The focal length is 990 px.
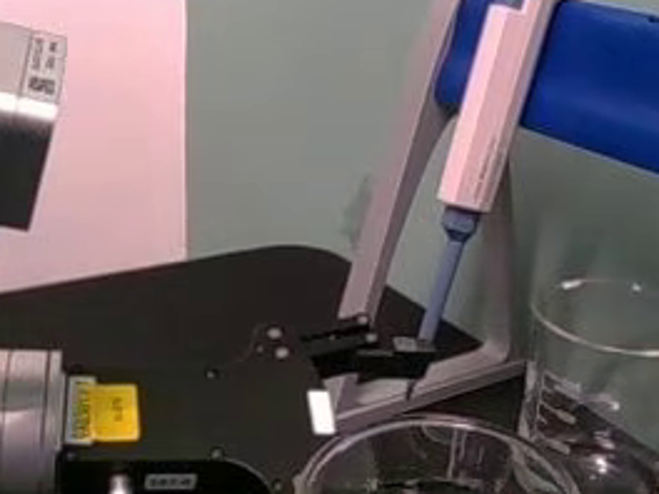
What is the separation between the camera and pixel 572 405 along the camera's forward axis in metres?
0.477

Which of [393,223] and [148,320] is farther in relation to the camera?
[148,320]

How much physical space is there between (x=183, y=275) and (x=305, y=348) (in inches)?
15.93

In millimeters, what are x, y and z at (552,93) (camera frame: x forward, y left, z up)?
(478, -110, 76)

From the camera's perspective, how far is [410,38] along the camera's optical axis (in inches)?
28.93

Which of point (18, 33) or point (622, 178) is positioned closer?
point (18, 33)

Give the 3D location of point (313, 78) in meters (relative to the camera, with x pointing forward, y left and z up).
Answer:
(0.862, 0.013, 0.148)

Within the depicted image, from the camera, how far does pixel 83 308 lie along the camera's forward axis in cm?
72.4

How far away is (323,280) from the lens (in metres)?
0.799

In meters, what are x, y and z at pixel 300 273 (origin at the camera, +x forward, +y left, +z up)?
(0.807, 0.023, -0.021)

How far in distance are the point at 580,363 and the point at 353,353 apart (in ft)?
0.416

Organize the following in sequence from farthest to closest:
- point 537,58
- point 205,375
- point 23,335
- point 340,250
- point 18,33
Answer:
1. point 340,250
2. point 23,335
3. point 537,58
4. point 205,375
5. point 18,33

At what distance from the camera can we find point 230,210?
1.041 meters

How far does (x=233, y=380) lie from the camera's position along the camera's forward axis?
1.219 ft

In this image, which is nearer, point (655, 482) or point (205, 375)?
point (205, 375)

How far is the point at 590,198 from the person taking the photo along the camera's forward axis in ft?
2.009

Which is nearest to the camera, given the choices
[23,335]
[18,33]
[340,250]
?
[18,33]

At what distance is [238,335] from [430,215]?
6.71 inches

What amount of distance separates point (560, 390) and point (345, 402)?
0.153m

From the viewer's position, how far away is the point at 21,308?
71.9 centimetres

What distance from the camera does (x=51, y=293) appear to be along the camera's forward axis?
74.1 centimetres

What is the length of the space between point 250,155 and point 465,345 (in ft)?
1.174

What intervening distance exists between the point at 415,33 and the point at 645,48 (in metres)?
0.311
